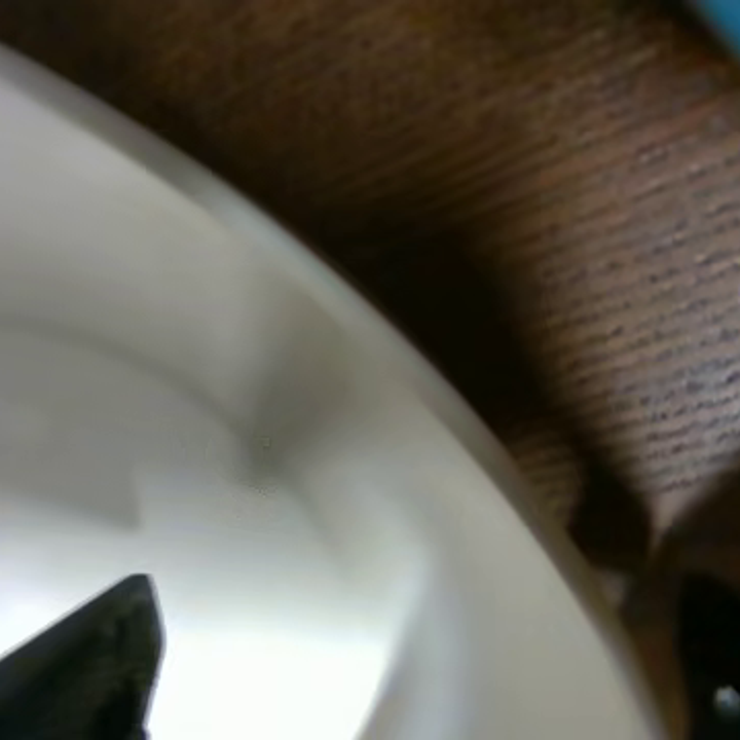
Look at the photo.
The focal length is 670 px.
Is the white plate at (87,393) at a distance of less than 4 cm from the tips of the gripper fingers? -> No
